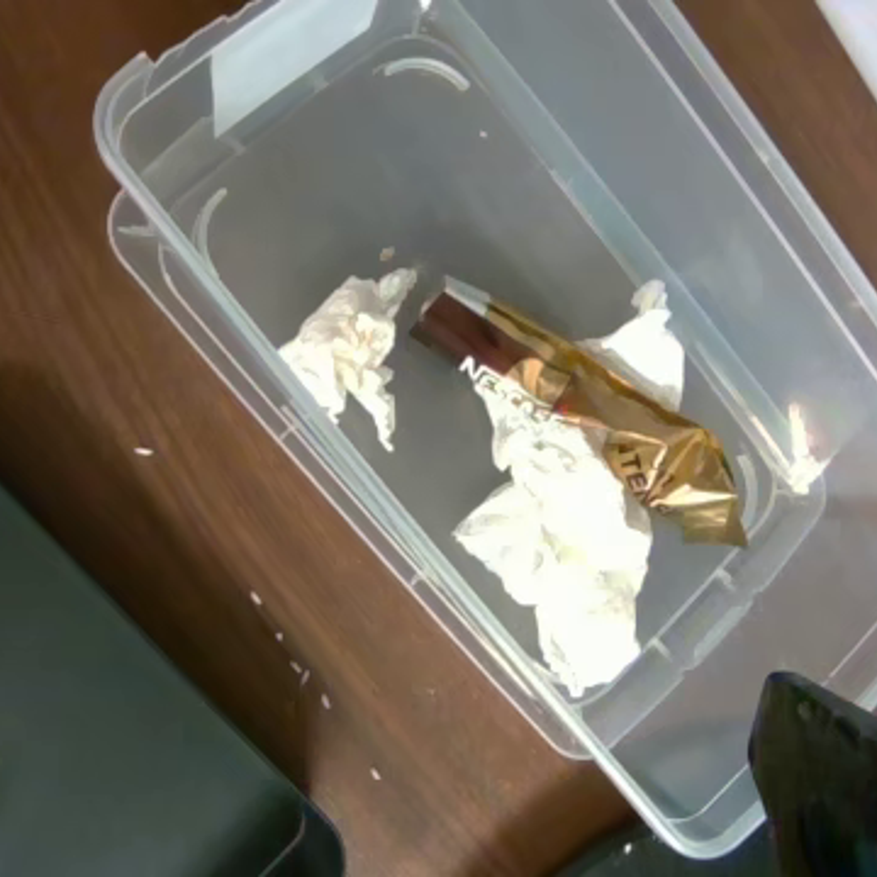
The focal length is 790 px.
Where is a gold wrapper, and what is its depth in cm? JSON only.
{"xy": [661, 449], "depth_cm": 32.8}
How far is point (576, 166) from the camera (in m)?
0.370
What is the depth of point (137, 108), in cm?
24.0
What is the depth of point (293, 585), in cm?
34.0
